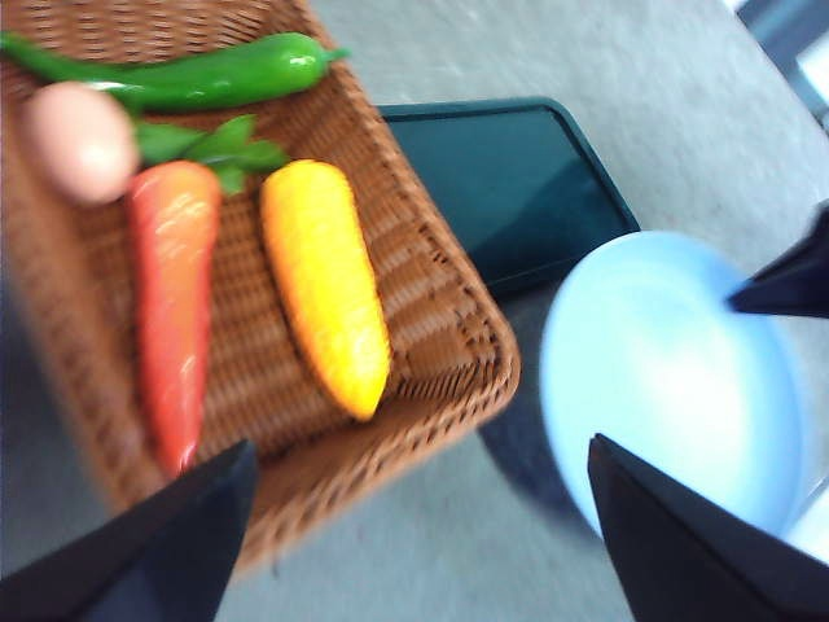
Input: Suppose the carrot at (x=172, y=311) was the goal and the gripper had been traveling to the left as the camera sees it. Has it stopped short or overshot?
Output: Stopped short
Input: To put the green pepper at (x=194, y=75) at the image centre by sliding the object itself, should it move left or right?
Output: Right
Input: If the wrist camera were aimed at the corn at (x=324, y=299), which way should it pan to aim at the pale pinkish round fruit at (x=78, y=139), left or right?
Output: Left
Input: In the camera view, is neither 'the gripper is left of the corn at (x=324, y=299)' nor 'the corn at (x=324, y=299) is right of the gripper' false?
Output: No
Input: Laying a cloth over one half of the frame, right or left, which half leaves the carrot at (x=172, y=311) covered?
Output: Left
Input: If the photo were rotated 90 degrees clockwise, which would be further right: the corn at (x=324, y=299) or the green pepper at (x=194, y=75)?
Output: The green pepper
